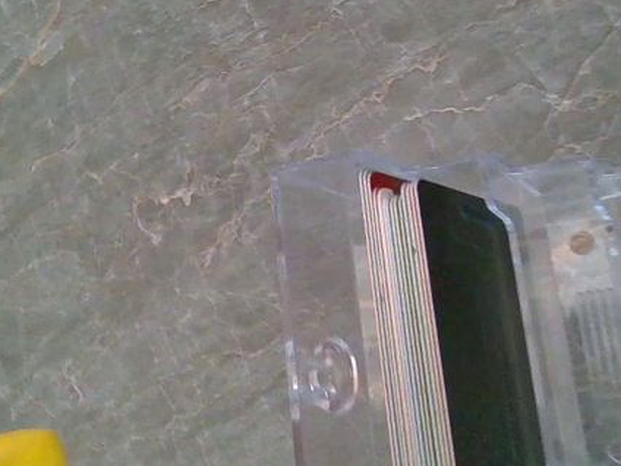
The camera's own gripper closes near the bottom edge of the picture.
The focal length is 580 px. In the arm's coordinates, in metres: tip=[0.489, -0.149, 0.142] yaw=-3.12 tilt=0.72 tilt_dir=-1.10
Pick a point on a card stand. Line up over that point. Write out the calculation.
Card stand: at (324, 375)
Spot straight below the gripper: (387, 436)
Gap right in the image ≈ -0.057 m
Gap up in the image ≈ 0.008 m
Image right, in the arm's axes = (cos(yaw), sin(yaw)) = (cos(-3.12), sin(-3.12)) = (-1.000, -0.022)
Image up, in the arm's axes = (-sin(yaw), cos(yaw)) = (0.022, -1.000)
Move = gap right × image right + gap up × image up = -0.057 × (-1.000, -0.022) + 0.008 × (0.022, -1.000) = (0.057, -0.007) m
New position = tip + move = (0.489, -0.149) + (0.057, -0.007) = (0.546, -0.156) m
Distance to move = √(0.057² + (-0.007)²) = 0.057 m
Lined up to begin with (within 0.02 m)? 0.057 ≥ 0.02, so no
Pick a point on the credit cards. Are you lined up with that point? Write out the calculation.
Credit cards: at (478, 390)
Spot straight below the gripper: (387, 436)
Gap right in the image ≈ 0.017 m
Gap up in the image ≈ 0.009 m
Image right, in the arm's axes = (cos(yaw), sin(yaw)) = (cos(-3.12), sin(-3.12)) = (-1.000, -0.022)
Image up, in the arm's axes = (-sin(yaw), cos(yaw)) = (0.022, -1.000)
Move = gap right × image right + gap up × image up = 0.017 × (-1.000, -0.022) + 0.009 × (0.022, -1.000) = (-0.017, -0.009) m
New position = tip + move = (0.489, -0.149) + (-0.017, -0.009) = (0.472, -0.158) m
Distance to move = √((-0.017)² + (-0.009)²) = 0.019 m
Lined up (within 0.02 m)? 0.019 < 0.02, so yes
